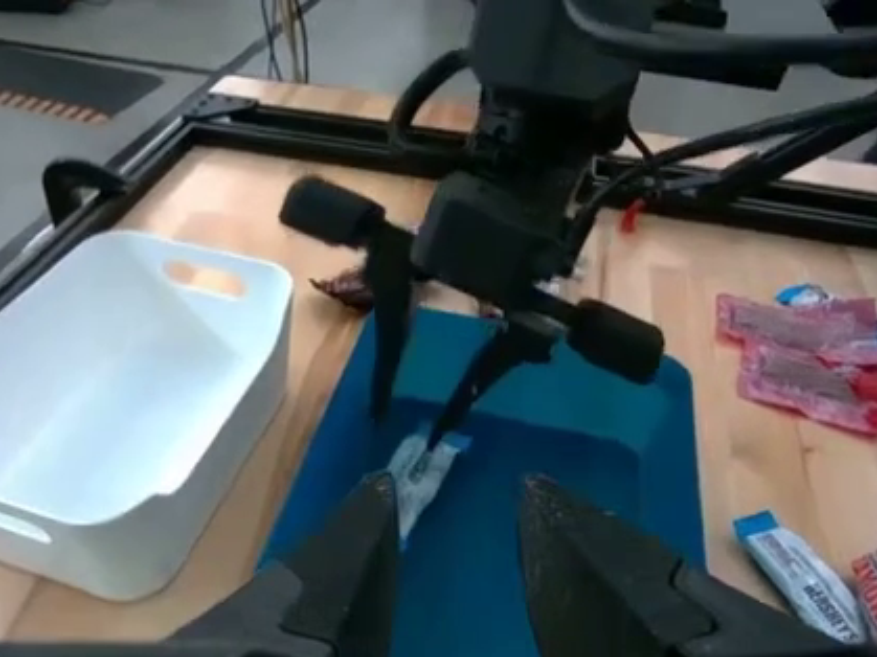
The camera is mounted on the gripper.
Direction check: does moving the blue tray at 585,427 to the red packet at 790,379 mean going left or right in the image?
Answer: Right
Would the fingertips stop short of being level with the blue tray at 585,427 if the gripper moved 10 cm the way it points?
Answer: Yep
